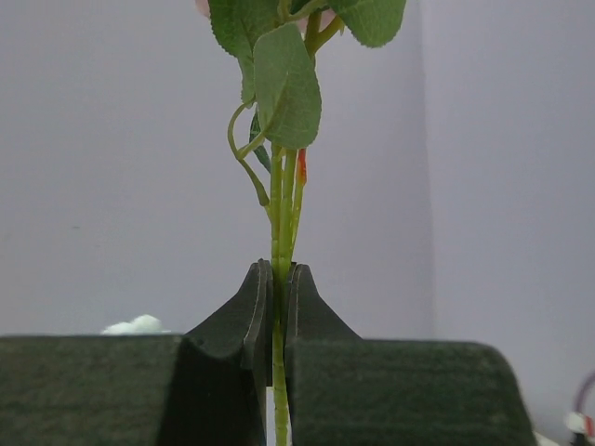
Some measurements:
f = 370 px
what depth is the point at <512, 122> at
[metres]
0.616 metres.

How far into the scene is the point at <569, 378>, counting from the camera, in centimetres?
62.1 centimetres.

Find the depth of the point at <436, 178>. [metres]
0.757 metres.

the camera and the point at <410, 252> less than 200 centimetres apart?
Yes.

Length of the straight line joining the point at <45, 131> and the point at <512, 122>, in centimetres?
68.2 centimetres.

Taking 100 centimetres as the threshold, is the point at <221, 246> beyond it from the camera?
No.

